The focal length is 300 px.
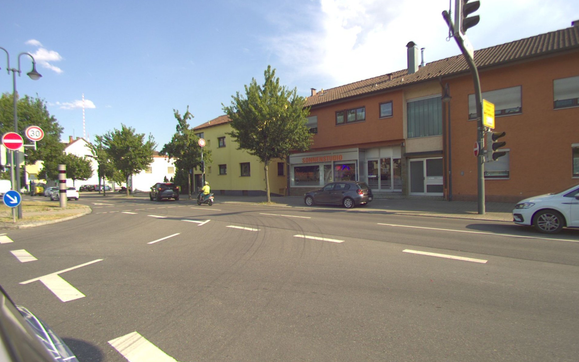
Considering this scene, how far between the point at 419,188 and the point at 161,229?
14.9 m

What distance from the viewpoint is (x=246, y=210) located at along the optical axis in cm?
1777

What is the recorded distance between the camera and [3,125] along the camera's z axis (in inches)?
789

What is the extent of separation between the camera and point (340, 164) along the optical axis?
2236 centimetres

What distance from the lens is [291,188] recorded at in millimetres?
25054

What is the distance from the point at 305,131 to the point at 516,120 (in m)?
11.6

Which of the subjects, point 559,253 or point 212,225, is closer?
point 559,253

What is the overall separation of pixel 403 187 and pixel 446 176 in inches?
97.7

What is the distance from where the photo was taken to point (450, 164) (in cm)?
1719

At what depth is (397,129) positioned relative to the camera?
61.8 feet

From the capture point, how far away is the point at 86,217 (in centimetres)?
1485

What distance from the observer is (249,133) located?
72.7 feet

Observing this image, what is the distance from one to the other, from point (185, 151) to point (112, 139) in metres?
14.9

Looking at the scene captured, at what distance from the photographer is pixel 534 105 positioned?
14679 millimetres

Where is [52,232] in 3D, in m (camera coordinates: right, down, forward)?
(-7.91, 1.66, 10.05)

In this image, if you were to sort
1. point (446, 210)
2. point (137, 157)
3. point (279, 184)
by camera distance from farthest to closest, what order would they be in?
point (137, 157) > point (279, 184) > point (446, 210)

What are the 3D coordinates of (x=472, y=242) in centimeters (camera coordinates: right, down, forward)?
(447, 146, 748)

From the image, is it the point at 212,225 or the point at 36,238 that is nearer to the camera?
the point at 36,238

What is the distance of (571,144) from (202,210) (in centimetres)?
1852

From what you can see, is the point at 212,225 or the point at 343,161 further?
the point at 343,161

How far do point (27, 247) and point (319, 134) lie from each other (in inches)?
721

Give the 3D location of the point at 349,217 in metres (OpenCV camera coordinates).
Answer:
(2.62, 1.54, 13.40)

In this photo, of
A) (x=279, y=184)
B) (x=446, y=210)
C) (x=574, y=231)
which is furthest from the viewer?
(x=279, y=184)
